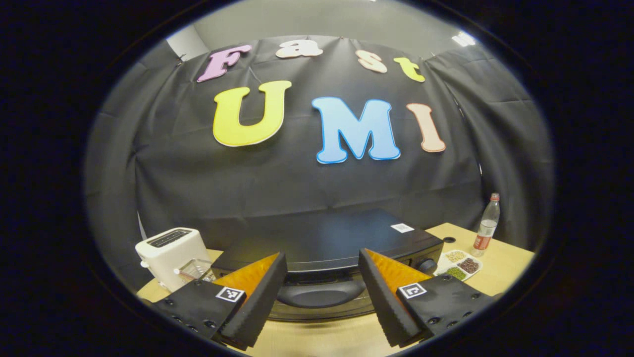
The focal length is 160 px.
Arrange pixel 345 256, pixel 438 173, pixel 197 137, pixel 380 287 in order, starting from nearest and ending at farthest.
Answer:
pixel 380 287 → pixel 345 256 → pixel 197 137 → pixel 438 173

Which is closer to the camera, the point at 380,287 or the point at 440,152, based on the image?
the point at 380,287

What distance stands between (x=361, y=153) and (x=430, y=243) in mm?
473

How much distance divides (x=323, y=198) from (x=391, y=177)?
0.964 ft

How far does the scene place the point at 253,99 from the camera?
56.4 cm

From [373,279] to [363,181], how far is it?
0.524 metres

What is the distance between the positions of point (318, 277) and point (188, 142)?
740mm

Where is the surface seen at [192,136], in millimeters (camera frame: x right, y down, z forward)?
(-551, -221, 512)

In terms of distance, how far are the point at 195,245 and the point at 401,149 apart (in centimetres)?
86.6

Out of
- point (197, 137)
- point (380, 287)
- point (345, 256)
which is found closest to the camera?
point (380, 287)

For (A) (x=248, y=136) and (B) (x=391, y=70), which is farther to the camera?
(B) (x=391, y=70)

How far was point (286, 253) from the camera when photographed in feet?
0.700

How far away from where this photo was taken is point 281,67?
58.9 centimetres

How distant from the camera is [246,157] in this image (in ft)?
1.799

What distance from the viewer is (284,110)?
0.575m

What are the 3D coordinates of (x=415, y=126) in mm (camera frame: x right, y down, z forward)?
(482, -303, 626)

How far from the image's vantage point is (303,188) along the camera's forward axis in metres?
0.569

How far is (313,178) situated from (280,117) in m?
0.306

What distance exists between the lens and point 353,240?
239mm

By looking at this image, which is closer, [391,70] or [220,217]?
[220,217]

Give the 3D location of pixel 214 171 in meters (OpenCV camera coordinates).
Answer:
(-0.404, -0.042, 0.529)

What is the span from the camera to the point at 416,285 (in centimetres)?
6.1

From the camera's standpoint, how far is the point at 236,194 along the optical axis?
54.0 cm
